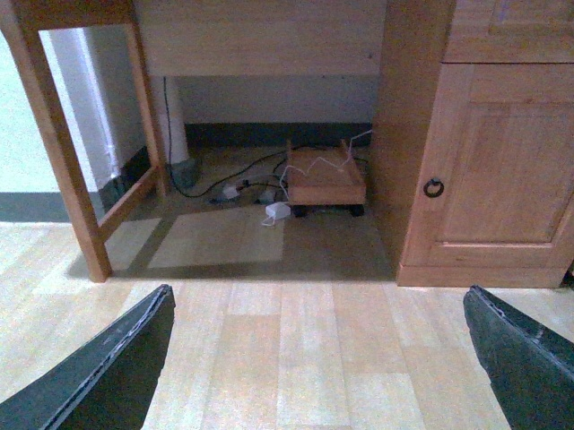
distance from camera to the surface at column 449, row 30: 62.3 cm
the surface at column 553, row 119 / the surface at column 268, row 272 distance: 71.3 cm
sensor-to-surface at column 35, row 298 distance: 87.1 cm
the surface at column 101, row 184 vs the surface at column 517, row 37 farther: the surface at column 101, row 184
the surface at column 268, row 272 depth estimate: 95.0 cm
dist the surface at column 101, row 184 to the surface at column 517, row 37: 112.0 cm
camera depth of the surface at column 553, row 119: 69.5 cm
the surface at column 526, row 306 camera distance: 84.4 cm
